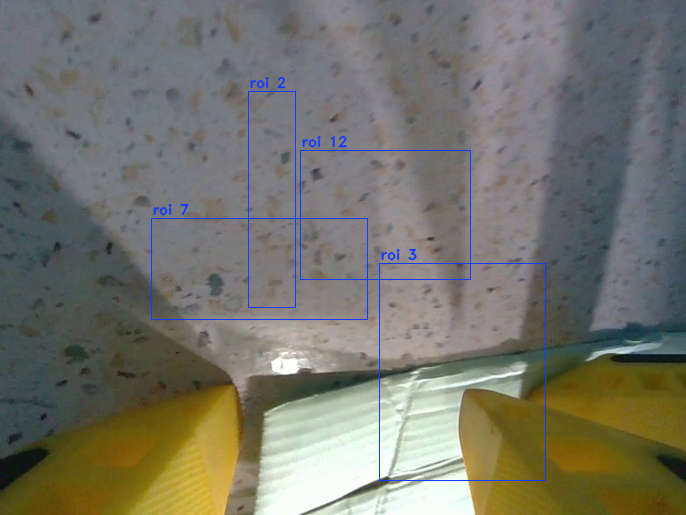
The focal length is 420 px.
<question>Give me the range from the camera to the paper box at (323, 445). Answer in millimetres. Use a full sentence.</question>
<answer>Judging by eye, the paper box at (323, 445) is 109 millimetres from the camera.</answer>
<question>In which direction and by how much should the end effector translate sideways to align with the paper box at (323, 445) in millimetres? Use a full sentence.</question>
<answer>The arm's lateral step to align the jaws with the paper box at (323, 445) is 7 millimetres to the left.</answer>
